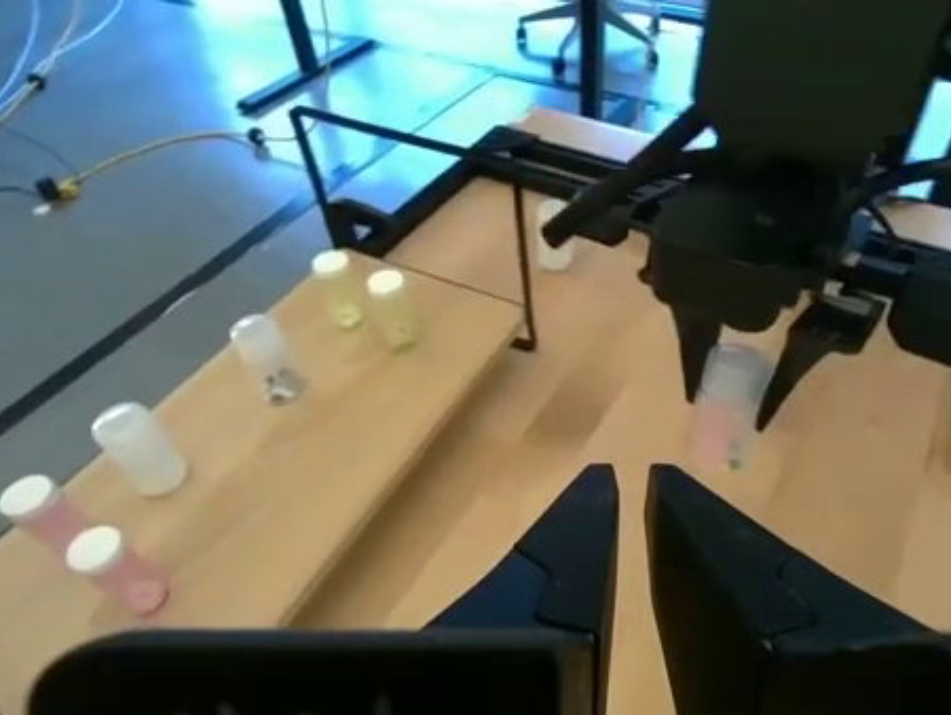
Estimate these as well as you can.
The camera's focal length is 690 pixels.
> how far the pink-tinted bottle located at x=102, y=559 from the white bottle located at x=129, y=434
90 millimeters
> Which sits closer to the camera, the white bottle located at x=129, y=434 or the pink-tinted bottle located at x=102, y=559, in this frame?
the pink-tinted bottle
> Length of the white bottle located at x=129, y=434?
65 millimeters
